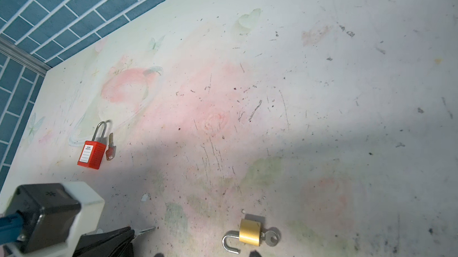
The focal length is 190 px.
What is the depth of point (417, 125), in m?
0.157
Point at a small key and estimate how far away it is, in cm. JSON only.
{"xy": [112, 149], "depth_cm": 34.4}
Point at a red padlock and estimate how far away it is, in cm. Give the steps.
Location: (91, 157)
Endpoints: (85, 141), (105, 148)
Span in the image = sqrt((105 - 85)^2 + (148 - 141)^2) = 21 px
Actual span: about 4.0 cm
Depth = focal length * actual span / span in the image = 190 * 4.0 / 21 = 36.2 cm
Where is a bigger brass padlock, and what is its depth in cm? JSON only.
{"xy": [250, 235], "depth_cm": 18.2}
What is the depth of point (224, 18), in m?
0.309
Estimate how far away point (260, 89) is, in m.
0.237
